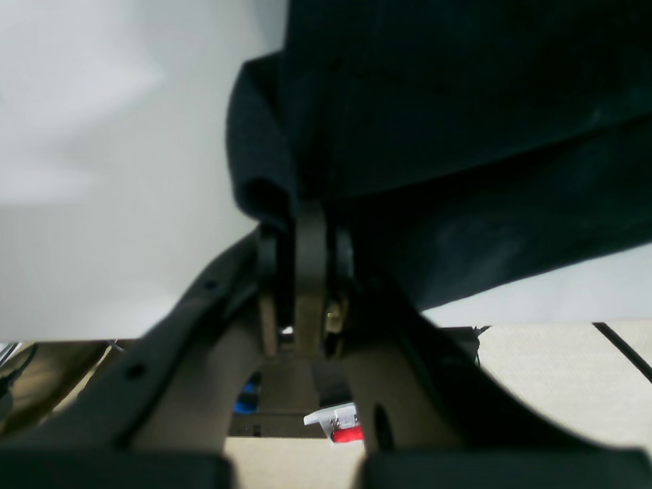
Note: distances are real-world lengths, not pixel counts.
The estimated distance from the spot at (91,324) to the spot at (586,225) is 20.1 centimeters.
The estimated distance from the spot at (568,305) to the spot at (418,426) is 11.9 centimeters.
The estimated distance from the spot at (621,210) to the spot at (647,178) is 1.1 centimeters.
Between the spot at (621,210) and the spot at (568,305), the one lying at greater depth is the spot at (568,305).
The spot at (586,225) and the spot at (91,324) differ in depth, and the closer of them is the spot at (586,225).
The distance between the lens and the spot at (647,178) is 12.0 centimeters.
The distance between the lens and the spot at (418,426) is 6.4 centimeters.
